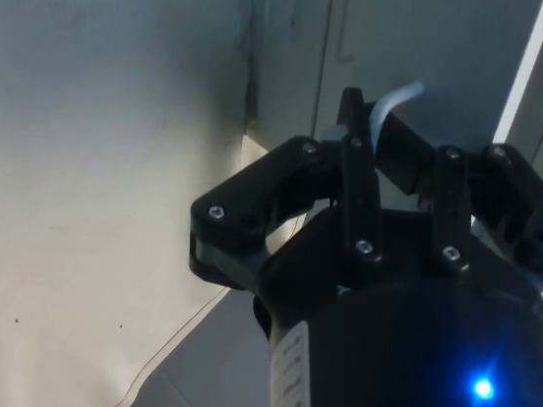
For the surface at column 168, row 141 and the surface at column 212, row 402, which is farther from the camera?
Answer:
My answer is the surface at column 212, row 402.
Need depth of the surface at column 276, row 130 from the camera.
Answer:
58.4 cm, roughly.
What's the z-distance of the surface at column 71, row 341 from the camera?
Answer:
Around 62.3 cm.
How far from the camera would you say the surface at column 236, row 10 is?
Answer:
It's roughly 53.5 cm from the lens.
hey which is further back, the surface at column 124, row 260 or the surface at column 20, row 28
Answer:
The farther one is the surface at column 124, row 260.
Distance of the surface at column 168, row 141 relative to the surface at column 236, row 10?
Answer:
Roughly 13.4 cm in a straight line.
